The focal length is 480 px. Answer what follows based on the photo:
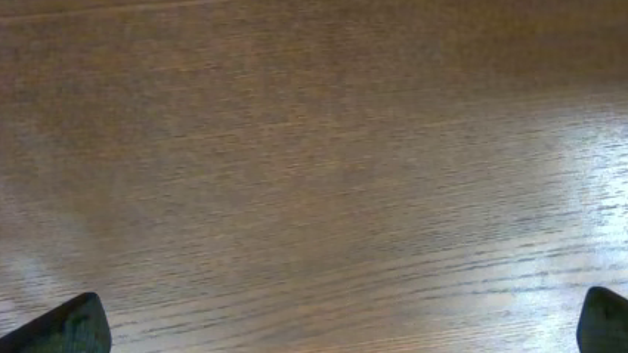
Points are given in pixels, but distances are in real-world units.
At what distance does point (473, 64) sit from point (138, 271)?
0.18 meters

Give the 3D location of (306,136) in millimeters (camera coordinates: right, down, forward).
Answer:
(-3, -17, 205)

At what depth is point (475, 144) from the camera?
0.684 feet

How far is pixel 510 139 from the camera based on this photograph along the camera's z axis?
0.682 ft

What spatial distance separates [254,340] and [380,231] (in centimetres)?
8.8

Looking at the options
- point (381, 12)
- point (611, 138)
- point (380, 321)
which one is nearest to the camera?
point (381, 12)

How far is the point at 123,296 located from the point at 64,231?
1.64 inches

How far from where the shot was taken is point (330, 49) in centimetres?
18.9

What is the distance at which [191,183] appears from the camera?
21.3cm

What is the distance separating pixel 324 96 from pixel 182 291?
0.12 meters

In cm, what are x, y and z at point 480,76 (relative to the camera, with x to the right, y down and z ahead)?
(7.0, -4.2, 19.5)

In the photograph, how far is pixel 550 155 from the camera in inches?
8.35

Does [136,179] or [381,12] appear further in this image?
[136,179]

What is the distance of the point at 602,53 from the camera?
192mm

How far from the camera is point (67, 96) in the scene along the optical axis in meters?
0.20

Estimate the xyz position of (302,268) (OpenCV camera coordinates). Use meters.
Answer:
(-0.005, 0.044, 0.234)

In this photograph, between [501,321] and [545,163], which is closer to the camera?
[545,163]

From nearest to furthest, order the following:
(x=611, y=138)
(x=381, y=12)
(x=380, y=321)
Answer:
(x=381, y=12) < (x=611, y=138) < (x=380, y=321)

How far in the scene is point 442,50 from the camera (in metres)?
0.19

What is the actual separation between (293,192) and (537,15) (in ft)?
0.42

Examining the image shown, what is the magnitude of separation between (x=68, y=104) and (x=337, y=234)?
0.414ft

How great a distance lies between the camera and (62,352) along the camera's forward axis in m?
0.09
